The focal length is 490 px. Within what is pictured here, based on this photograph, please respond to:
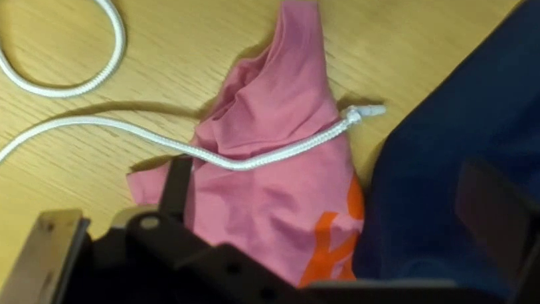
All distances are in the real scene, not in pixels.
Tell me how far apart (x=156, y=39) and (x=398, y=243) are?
0.603ft

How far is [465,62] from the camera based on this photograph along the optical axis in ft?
0.953

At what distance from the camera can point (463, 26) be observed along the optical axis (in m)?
0.286

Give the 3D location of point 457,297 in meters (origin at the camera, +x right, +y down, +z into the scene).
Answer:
(0.036, 0.027, 0.097)

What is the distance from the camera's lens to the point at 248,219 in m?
0.306

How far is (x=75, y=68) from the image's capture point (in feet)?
0.946

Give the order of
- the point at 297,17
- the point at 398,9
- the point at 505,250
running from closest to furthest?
1. the point at 505,250
2. the point at 297,17
3. the point at 398,9

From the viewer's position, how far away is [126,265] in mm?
111

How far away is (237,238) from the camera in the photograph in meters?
0.309

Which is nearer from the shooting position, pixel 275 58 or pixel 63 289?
pixel 63 289

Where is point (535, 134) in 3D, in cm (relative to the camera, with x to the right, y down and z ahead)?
(14.0, -1.0, 26.6)

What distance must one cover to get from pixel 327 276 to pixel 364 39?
0.486 ft

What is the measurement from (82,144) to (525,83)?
0.262 metres

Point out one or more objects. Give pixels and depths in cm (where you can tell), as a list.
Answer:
- pink shirt (275,193): 30.4 cm
- white cord (243,165)

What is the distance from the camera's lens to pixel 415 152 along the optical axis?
0.292m

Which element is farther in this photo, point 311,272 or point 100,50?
point 311,272

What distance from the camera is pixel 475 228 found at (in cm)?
15.6

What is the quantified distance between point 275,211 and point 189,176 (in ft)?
0.559
